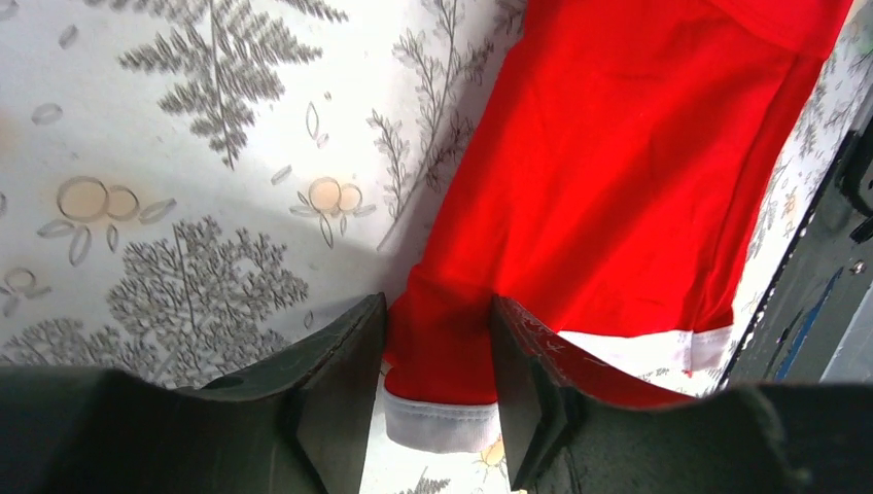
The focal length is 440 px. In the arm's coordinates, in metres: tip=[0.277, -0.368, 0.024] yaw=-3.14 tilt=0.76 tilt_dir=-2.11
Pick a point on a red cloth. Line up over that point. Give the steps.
Red cloth: pixel (595, 221)
Spot straight below the gripper: (432, 307)
Gap right in the image ~ 0.069 m
Gap up in the image ~ 0.024 m
Image right, in the arm's axes = (cos(yaw), sin(yaw)) = (cos(-3.14), sin(-3.14)) = (-1.000, -0.002)
Image up, in the arm's axes = (-sin(yaw), cos(yaw)) = (0.002, -1.000)
Move = gap right * image right + gap up * image up = 0.069 * (-1.000, -0.002) + 0.024 * (0.002, -1.000) = (-0.069, -0.024) m
New position = tip + move = (0.277, -0.368) + (-0.069, -0.024) = (0.208, -0.392) m
Distance to move = sqrt((-0.069)**2 + (-0.024)**2) = 0.073 m
Lined up already (within 0.02 m)? 0.073 >= 0.02, so no
